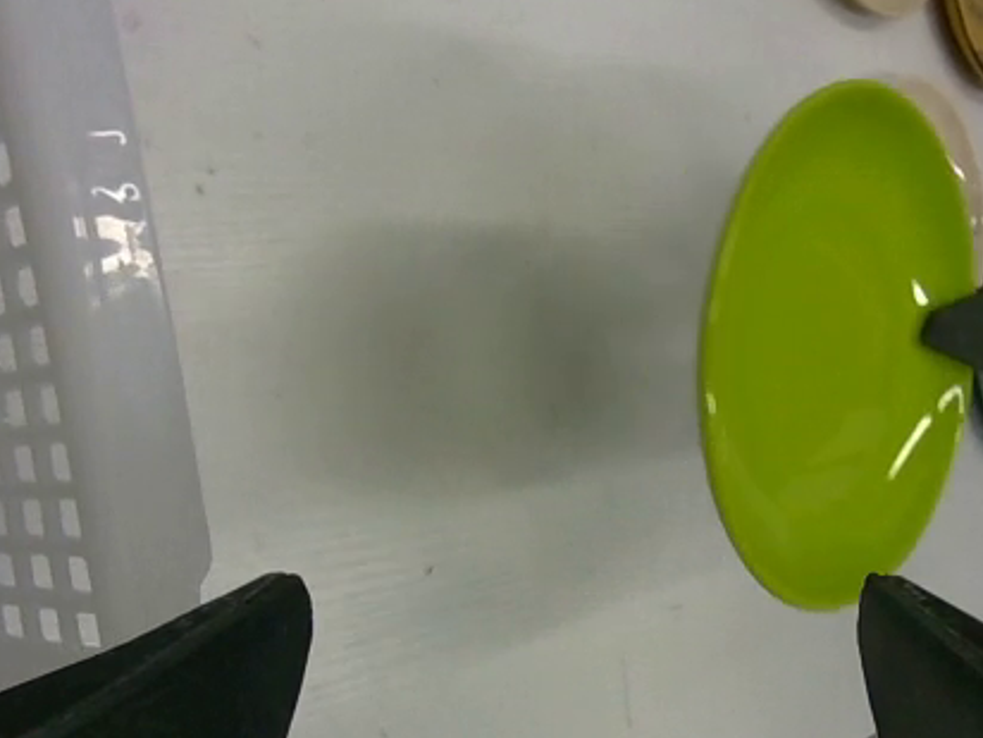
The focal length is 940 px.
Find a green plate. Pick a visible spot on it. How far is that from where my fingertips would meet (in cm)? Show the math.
Where the fingertips would meet: at (580, 595), depth ~ 14.9 cm
Green plate: at (829, 342), depth ~ 29.3 cm
Ahead = object depth - fingertip depth = 29.3 - 14.9 = 14.4 cm
Right of the fingertips ~ 7.2 cm
Down from the fingertips ~ -6.4 cm
Total distance = sqrt(ahead**2 + right**2 + down**2) = sqrt(14.4**2 + 7.2**2 + (-6.4)**2) = 17.3 cm
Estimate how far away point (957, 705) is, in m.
0.107
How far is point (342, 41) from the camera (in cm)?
28.9
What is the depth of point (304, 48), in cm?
28.0
